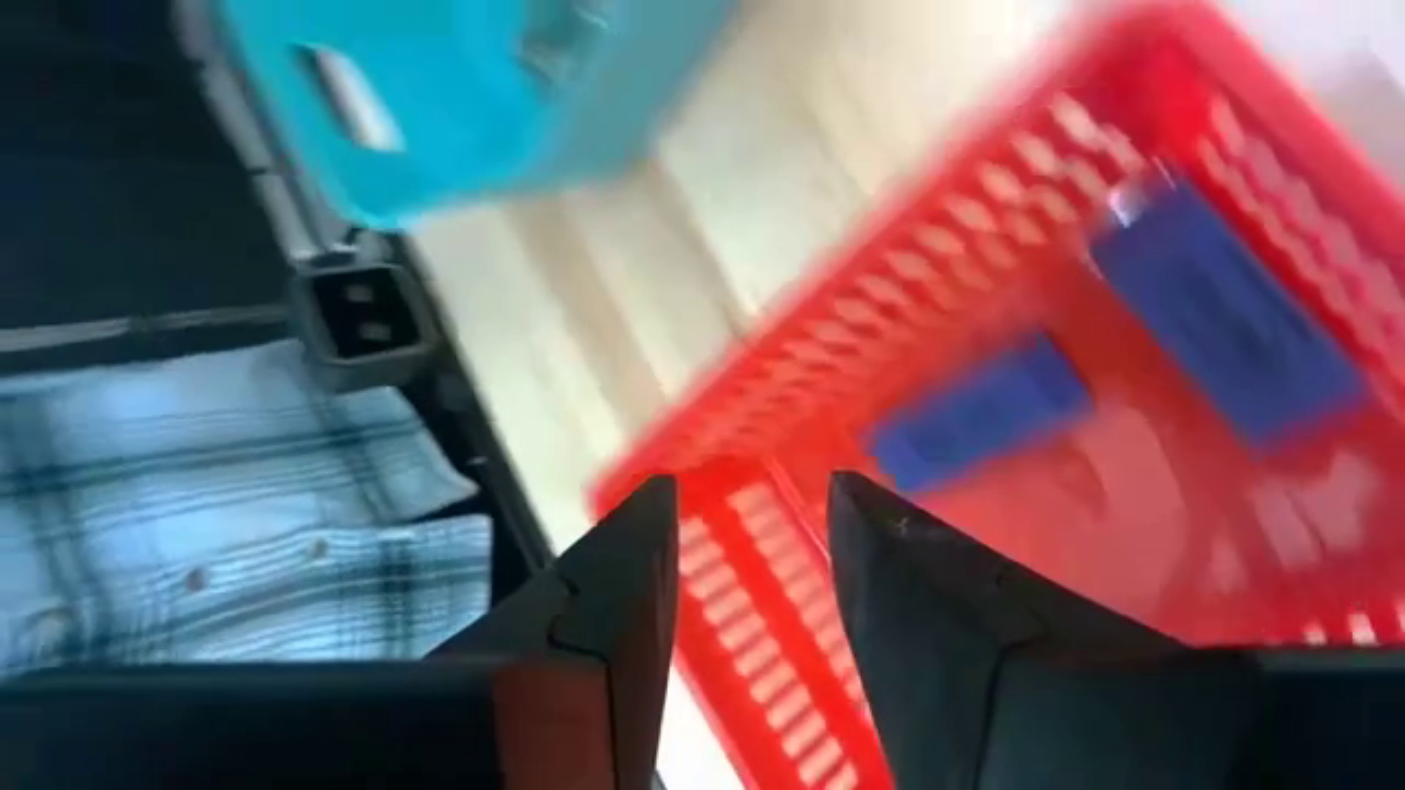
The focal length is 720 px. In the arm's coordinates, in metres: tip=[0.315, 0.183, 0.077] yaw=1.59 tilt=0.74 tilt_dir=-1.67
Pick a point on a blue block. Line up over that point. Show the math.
Blue block: pixel (1021, 396)
Spot straight below the gripper: (972, 402)
Gap right in the picture: about 0.011 m
Gap up in the picture: about 0.004 m
Picture right, in the arm's axes = (cos(yaw), sin(yaw)) = (cos(1.59), sin(1.59)) = (-0.019, 1.000)
Picture up, in the arm's axes = (-sin(yaw), cos(yaw)) = (-1.000, -0.019)
Move = gap right * picture right + gap up * picture up = 0.011 * (-0.019, 1.000) + 0.004 * (-1.000, -0.019) = (-0.004, 0.011) m
Goal = tip + move = (0.315, 0.183) + (-0.004, 0.011) = (0.311, 0.194) m
Length of the move = sqrt((-0.004)^2 + 0.011^2) = 0.012 m
Already lined up (within 0.02 m)? 0.012 < 0.02, so yes
